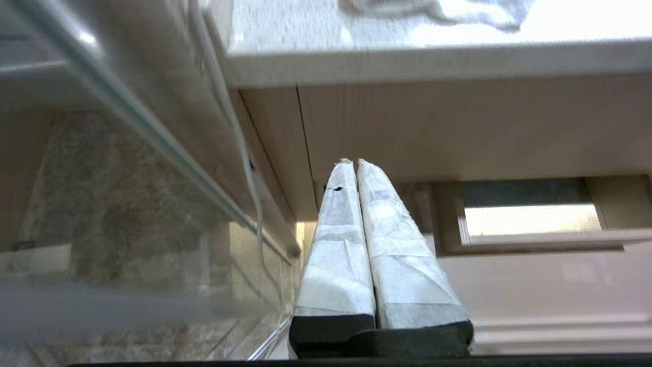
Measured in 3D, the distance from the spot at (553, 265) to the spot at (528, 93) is 0.569 meters.
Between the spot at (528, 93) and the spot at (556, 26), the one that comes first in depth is the spot at (556, 26).
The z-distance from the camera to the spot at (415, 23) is 0.242 meters.
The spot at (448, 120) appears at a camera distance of 0.373 meters.
